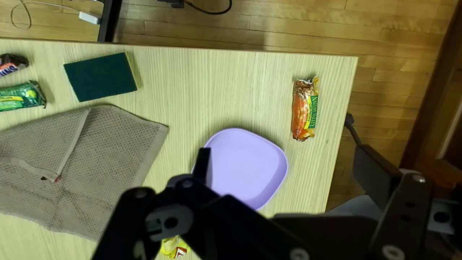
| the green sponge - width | 6.9 centimeters |
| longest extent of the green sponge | 11.1 centimeters |
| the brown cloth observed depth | 53.3 centimeters |
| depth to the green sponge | 46.7 centimeters |
